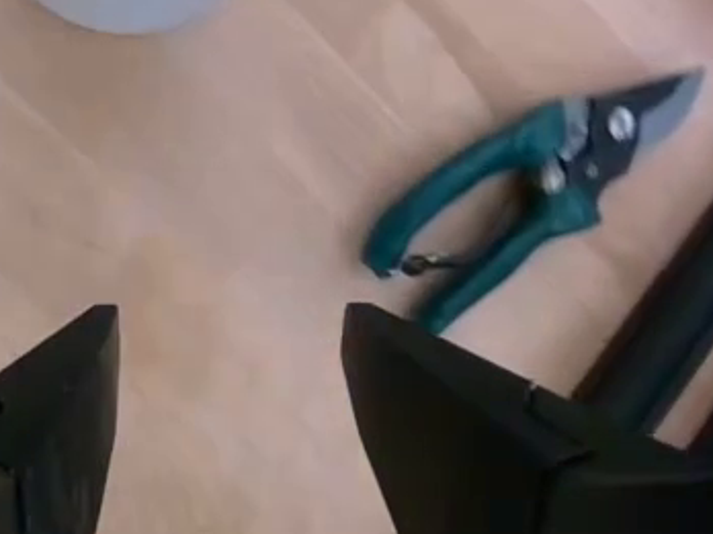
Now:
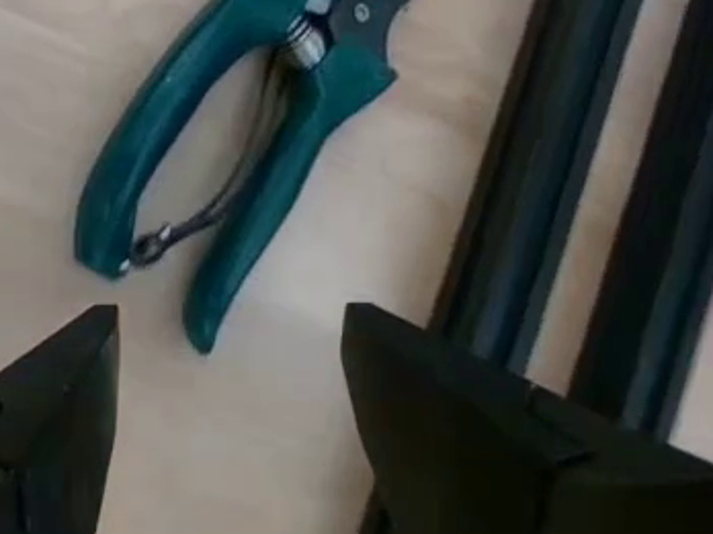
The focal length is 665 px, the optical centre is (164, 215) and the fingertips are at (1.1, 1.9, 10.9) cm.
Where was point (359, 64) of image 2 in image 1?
[577, 204]
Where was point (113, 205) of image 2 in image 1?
[399, 232]
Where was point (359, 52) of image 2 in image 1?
[579, 196]
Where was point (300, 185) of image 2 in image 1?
[517, 267]
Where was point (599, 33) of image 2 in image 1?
out of view
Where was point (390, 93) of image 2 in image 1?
[589, 232]
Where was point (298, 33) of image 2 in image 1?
[548, 167]
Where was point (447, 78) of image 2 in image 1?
[625, 237]
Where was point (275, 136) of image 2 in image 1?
[508, 231]
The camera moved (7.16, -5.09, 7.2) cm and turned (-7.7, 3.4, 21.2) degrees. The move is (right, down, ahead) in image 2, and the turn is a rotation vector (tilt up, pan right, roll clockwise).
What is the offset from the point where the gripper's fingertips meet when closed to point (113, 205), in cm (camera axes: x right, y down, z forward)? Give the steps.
Same point in image 1: (399, 232)
Lens distortion: small
Without the rotation = (399, 232) rotated by (7.7, -3.4, -21.2) degrees = (333, 66)
Parallax in x = 333 - 113 = 220 px
Pixels from centre = 333 - 164 = 169 px
Depth = (focal length · move right - pixels from centre · move ahead) / parallax = (665 · 7.16 - 169 · 7.2) / 220 = (4761.4 - 1216.8) / 220 = 3544.6 / 220 = 16.1 cm
Right of the camera = (x - centre x) · depth / focal length = (113 - 164) · 16.1 / 665 = -1.2 cm
Down from the camera = (y - centre y) · depth / focal length = (205 - 215) · 16.1 / 665 = -0.2 cm
Offset = (right, down, depth) - fingertips = (-1.2, -0.2, 16.1) - (1.1, 1.9, 10.9) = (-2.3, -2.1, 5.2) cm
Would the fingertips close on that exact spot? no
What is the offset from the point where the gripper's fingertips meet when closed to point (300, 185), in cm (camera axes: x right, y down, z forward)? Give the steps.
Same point in image 1: (517, 267)
Lens distortion: small
Without the rotation = (517, 267) rotated by (7.7, -3.4, -21.2) degrees = (451, 57)
Parallax in x = 451 - 300 = 151 px
Pixels from centre = 451 - 164 = 287 px
Depth = (focal length · move right - pixels from centre · move ahead) / parallax = (665 · 7.16 - 287 · 7.2) / 151 = (4761.4 - 2066.4) / 151 = 2695 / 151 = 17.8 cm
Right of the camera = (x - centre x) · depth / focal length = (300 - 164) · 17.8 / 665 = 3.6 cm
Down from the camera = (y - centre y) · depth / focal length = (185 - 215) · 17.8 / 665 = -0.8 cm
Offset = (right, down, depth) - fingertips = (3.6, -0.8, 17.8) - (1.1, 1.9, 10.9) = (2.5, -2.7, 6.9) cm
Would the fingertips close on that exact spot? no
